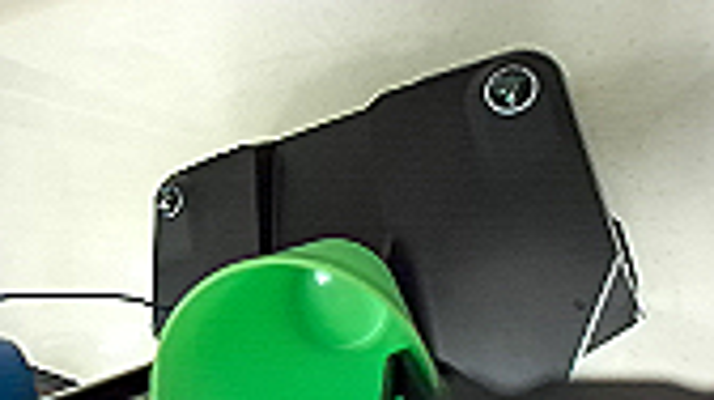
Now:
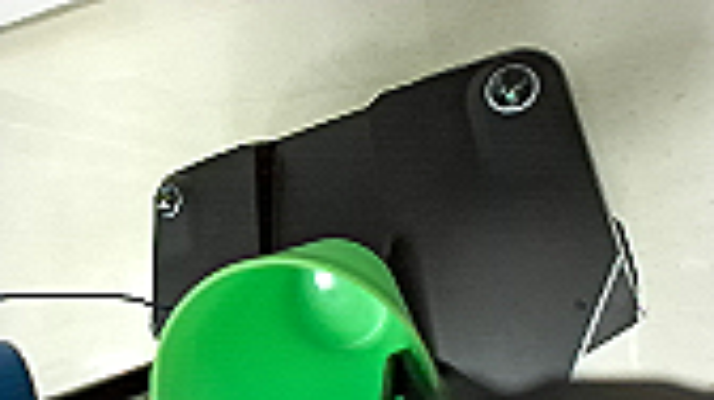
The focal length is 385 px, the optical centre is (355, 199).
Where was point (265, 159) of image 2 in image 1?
[265, 160]
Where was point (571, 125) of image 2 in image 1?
[570, 126]
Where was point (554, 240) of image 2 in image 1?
[553, 240]
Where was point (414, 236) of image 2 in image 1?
[414, 236]
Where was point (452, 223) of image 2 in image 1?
[452, 223]
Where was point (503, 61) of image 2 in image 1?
[504, 61]
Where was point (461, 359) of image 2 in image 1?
[460, 359]
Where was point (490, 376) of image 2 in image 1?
[490, 376]
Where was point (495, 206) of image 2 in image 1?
[494, 206]
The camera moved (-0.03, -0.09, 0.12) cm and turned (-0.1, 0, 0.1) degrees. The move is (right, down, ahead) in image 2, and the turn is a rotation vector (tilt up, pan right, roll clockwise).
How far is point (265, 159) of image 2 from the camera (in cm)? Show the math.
Same point in image 1: (265, 160)
Lens distortion: small
With the camera's turn undone = (265, 160) rotated by (0.1, 0, -0.1) degrees = (265, 159)
Shift in x = 265 - 265 = 0 px, too small to triangulate
Depth by eye ≈ 60.4 cm
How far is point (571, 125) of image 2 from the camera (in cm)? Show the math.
Same point in image 1: (570, 126)
Lens distortion: small
With the camera's turn undone = (570, 126) rotated by (0.1, 0, -0.1) degrees = (570, 125)
Shift in x = 570 - 571 = -1 px, too small to triangulate
Depth by eye ≈ 39.4 cm
